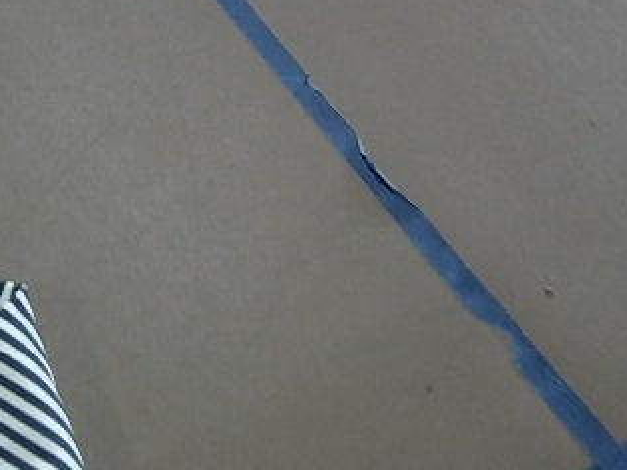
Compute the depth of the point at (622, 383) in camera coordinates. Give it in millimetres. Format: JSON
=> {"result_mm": 314}
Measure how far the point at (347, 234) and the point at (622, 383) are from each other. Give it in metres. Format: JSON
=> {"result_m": 0.103}
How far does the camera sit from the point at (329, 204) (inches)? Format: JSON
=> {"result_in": 13.4}
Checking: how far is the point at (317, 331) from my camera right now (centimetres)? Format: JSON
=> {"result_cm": 31.6}
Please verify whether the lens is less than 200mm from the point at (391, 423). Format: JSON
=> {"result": false}
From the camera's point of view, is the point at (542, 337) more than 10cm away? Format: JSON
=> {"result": true}
